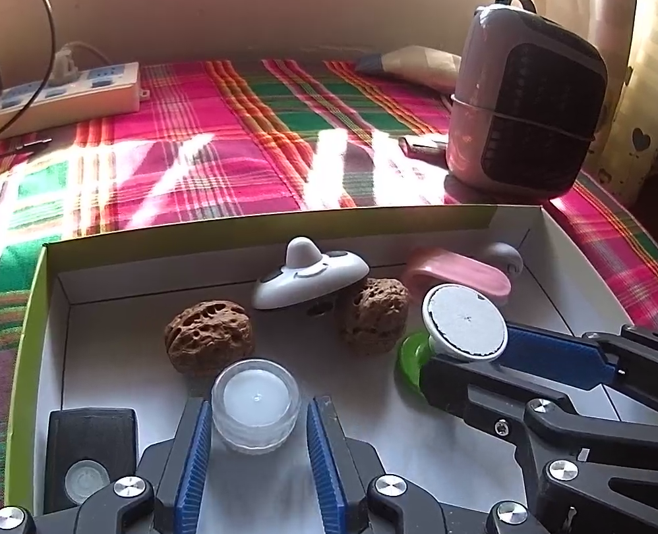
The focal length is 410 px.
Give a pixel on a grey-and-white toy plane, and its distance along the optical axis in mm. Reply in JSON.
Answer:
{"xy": [311, 278], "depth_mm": 138}

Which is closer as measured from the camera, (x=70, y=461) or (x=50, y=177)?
(x=70, y=461)

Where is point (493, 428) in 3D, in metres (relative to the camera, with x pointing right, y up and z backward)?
(0.050, -0.046, -0.107)

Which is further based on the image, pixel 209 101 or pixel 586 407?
pixel 209 101

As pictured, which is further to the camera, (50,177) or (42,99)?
(42,99)

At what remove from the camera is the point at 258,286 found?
14.4 cm

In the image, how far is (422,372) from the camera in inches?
5.28

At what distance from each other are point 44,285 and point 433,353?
138mm

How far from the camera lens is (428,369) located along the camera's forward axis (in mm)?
132

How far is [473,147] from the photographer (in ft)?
0.813

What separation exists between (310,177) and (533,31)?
0.568 ft

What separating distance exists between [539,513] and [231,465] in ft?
0.300

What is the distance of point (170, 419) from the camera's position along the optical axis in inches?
4.75

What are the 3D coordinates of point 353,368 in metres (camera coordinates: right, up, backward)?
(0.010, -0.038, -0.150)

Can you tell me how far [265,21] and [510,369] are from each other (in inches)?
18.13

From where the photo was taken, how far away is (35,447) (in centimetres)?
8.3

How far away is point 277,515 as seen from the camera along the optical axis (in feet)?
0.349

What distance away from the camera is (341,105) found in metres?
0.351

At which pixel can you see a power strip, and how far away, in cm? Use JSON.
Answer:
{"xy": [14, 114], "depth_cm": 23.6}
